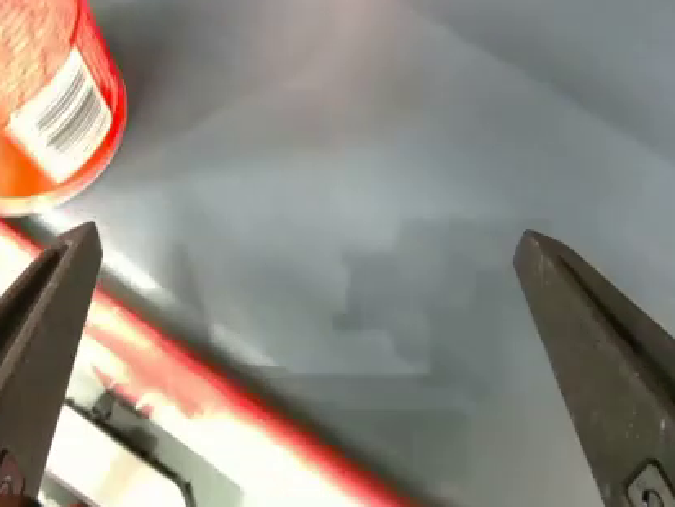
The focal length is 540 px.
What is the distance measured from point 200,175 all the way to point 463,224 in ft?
0.282

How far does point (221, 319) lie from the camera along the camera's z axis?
156mm

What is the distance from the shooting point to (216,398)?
150mm

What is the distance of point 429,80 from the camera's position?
0.193 metres

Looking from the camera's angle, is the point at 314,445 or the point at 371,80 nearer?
the point at 314,445

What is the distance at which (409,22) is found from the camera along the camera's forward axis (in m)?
0.199

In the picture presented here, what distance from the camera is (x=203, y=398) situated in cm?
14.9

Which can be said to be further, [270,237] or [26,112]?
[270,237]

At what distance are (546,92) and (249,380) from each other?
0.469 feet

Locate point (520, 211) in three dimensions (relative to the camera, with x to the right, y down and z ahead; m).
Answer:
(0.059, -0.013, 0.184)

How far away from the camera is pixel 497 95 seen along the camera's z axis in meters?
0.196

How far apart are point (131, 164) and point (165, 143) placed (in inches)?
0.52

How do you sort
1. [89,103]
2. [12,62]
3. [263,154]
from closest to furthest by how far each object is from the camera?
[12,62], [89,103], [263,154]

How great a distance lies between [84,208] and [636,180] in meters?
0.182

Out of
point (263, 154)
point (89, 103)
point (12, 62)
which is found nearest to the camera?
point (12, 62)

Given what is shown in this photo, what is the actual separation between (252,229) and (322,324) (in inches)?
1.44

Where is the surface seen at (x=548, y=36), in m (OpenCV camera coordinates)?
(0.075, -0.078, 0.207)

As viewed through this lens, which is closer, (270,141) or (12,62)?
(12,62)

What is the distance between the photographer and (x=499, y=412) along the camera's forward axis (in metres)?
0.164

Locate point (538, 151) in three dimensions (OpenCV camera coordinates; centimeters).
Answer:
(6.7, -3.4, 19.2)

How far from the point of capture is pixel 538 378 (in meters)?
0.169

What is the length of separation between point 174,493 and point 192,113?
122 millimetres

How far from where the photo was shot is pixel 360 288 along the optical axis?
0.548 ft
